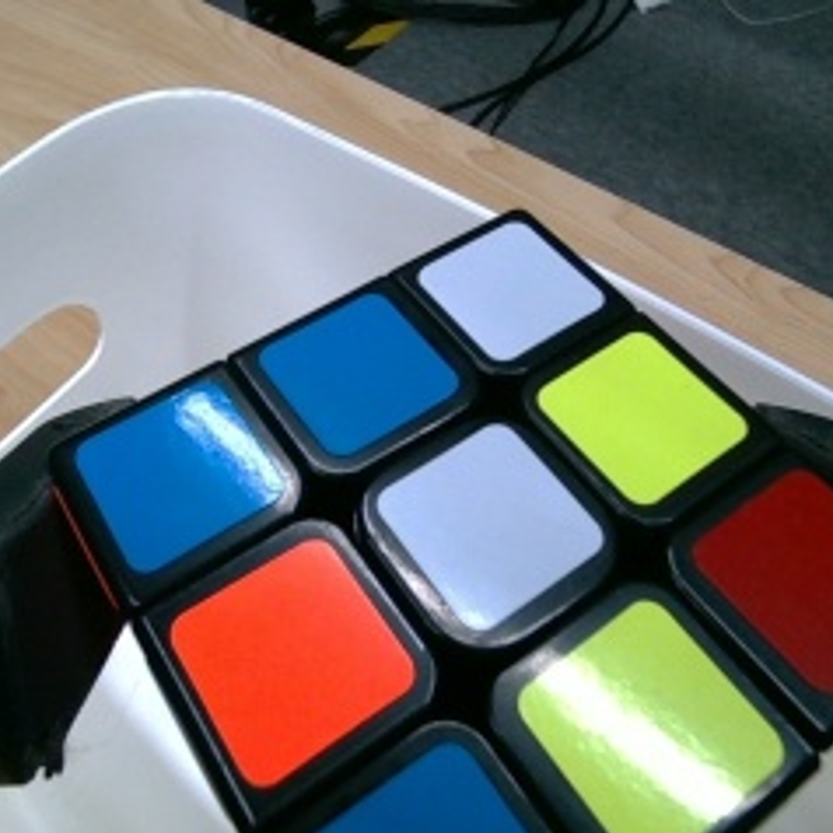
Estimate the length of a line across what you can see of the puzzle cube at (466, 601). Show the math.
Actual size ≈ 6.1 cm
Opposite edges: (196, 749), (774, 434)
Size in pixels = √((774 − 196)² + (749 − 434)²) = 658 px
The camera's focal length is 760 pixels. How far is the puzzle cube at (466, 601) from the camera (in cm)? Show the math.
Depth = focal length × actual size / size in pixels = 760 × 6.1 / 658 = 7.0 cm
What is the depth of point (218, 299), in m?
0.219
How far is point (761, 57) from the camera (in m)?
1.307
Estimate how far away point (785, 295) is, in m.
0.310
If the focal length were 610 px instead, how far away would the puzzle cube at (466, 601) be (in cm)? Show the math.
Depth = focal length × actual size / size in pixels = 610 × 6.1 / 658 = 5.7 cm
